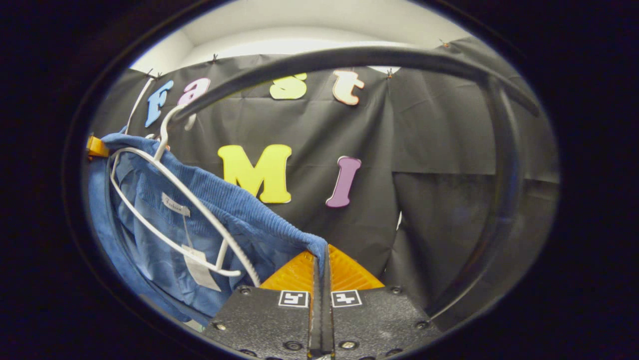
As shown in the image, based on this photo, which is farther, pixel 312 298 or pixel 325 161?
pixel 325 161

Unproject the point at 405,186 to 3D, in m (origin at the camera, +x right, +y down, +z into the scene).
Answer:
(0.415, 0.014, 0.707)

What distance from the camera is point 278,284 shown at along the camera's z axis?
0.249ft

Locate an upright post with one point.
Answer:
[504, 175]

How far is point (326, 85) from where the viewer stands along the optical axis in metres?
0.727

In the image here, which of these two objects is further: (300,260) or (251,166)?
(251,166)

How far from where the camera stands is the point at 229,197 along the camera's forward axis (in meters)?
0.141

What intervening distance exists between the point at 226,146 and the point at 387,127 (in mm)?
878

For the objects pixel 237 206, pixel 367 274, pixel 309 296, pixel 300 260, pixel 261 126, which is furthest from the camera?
pixel 261 126

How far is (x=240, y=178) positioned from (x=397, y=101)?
1011 mm

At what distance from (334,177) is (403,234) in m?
0.495

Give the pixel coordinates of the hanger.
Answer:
(174, 200)

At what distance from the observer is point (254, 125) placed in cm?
66.6

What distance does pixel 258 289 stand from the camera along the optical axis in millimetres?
61

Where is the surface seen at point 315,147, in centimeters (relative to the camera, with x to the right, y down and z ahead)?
(-2.7, -20.0, 74.3)

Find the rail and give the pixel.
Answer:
(349, 55)

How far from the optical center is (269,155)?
0.693 m

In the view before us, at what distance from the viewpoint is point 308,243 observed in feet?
0.419

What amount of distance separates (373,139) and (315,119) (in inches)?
13.34

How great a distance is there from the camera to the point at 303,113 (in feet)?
2.357
